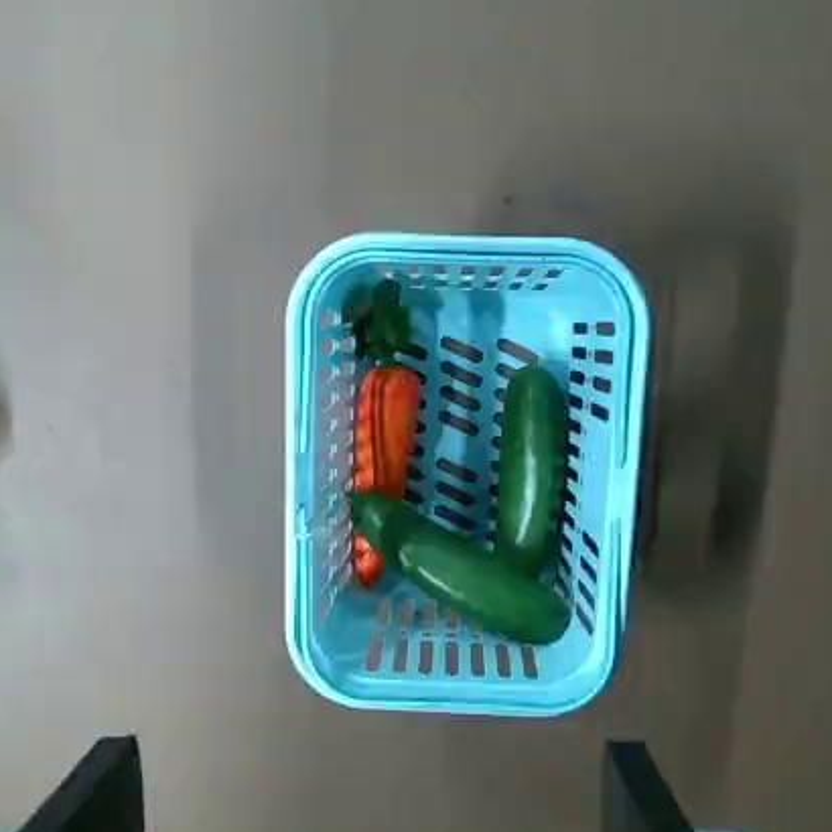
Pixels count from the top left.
Are my fingertips within 900 millimeters of the dark green cucumber near (447, 565)?
yes
